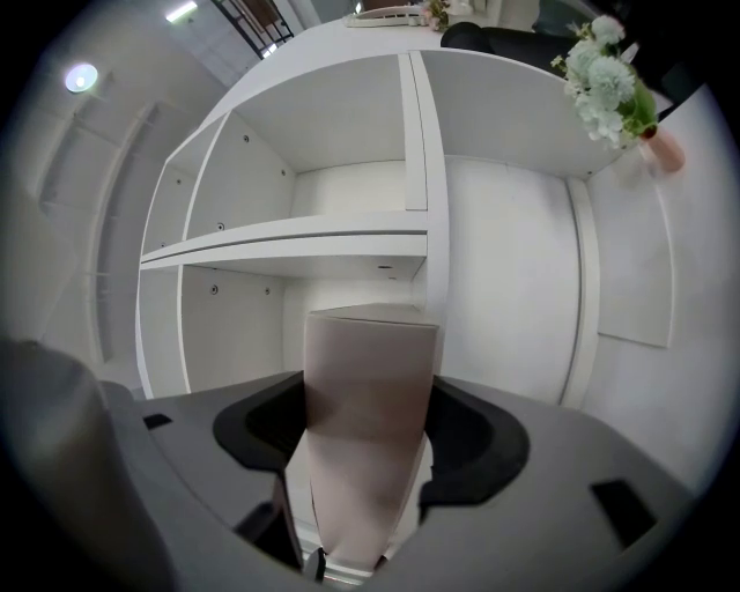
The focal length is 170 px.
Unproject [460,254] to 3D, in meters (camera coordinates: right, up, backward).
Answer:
(0.194, 0.080, -0.340)

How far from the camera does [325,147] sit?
12.73 inches

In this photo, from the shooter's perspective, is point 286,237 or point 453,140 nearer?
point 286,237

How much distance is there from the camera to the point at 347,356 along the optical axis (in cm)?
7.2

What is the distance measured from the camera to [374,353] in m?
0.071

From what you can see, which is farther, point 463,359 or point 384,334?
point 463,359

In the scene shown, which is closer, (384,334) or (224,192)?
(384,334)

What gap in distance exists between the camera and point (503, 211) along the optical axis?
319mm

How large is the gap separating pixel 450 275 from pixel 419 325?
1.044ft

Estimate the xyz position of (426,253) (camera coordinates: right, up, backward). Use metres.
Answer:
(0.039, 0.027, -0.116)

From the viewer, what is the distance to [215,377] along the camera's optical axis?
0.227 metres

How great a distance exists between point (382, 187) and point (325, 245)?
32.0 cm

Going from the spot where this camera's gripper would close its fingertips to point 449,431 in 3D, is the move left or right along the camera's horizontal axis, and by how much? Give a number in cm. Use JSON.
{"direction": "right", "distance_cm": 4.1}

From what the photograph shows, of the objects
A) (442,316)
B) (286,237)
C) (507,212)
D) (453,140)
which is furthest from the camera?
(507,212)

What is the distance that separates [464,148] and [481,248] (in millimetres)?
238

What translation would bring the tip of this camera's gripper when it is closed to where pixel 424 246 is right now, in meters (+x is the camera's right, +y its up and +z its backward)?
(0.046, 0.085, -0.010)

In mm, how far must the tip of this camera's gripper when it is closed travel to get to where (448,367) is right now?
315

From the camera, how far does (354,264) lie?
17.1 cm

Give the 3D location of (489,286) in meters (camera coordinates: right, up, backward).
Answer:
(0.256, 0.014, -0.328)

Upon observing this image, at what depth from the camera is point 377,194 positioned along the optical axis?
37.0 cm

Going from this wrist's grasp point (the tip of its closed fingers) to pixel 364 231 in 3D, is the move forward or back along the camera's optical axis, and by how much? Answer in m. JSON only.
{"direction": "forward", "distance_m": 0.020}

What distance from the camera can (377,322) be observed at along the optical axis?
2.79 inches

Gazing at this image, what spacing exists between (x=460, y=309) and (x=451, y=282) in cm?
5.9

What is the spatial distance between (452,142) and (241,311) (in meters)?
0.569

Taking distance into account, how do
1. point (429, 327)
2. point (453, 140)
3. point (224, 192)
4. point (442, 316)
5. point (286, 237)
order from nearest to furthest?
point (429, 327) → point (442, 316) → point (286, 237) → point (224, 192) → point (453, 140)

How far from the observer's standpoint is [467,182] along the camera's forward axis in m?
0.334

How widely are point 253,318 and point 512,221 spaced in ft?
1.991
